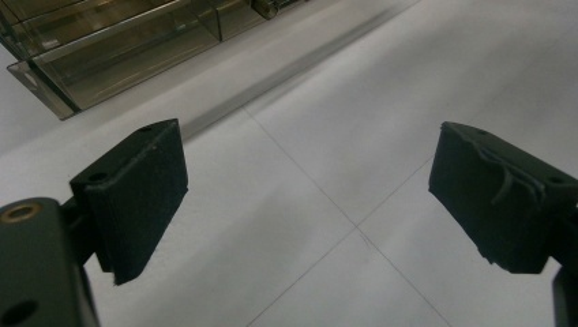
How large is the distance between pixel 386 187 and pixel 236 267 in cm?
8.1

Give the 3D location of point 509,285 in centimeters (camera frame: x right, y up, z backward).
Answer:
(9.6, -5.3, -12.6)

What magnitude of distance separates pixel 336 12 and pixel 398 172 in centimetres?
13.1

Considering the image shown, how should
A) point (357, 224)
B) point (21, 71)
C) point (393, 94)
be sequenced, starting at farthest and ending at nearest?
1. point (393, 94)
2. point (357, 224)
3. point (21, 71)

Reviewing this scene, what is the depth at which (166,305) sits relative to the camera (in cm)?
11.6

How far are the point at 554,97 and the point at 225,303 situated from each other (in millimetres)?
224

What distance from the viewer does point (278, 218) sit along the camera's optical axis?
0.448 feet

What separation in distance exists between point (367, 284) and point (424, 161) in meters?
0.072

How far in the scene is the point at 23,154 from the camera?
0.147 meters

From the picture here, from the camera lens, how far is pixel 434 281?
0.412 ft

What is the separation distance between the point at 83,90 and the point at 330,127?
0.119m

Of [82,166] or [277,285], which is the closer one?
[277,285]

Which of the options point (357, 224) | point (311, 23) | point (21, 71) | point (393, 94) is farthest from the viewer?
point (311, 23)

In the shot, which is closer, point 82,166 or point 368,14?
point 82,166

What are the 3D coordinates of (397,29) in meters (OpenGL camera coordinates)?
(0.078, 0.095, -0.208)

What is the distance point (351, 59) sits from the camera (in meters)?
0.191

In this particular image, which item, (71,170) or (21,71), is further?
(71,170)

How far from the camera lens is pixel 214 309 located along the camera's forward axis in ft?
0.382

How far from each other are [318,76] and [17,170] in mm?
166

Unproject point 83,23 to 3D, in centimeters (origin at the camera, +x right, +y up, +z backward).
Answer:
(-10.5, 7.2, -15.1)

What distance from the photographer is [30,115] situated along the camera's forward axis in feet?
0.522

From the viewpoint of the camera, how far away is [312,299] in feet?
0.394

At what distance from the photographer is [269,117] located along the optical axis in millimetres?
165
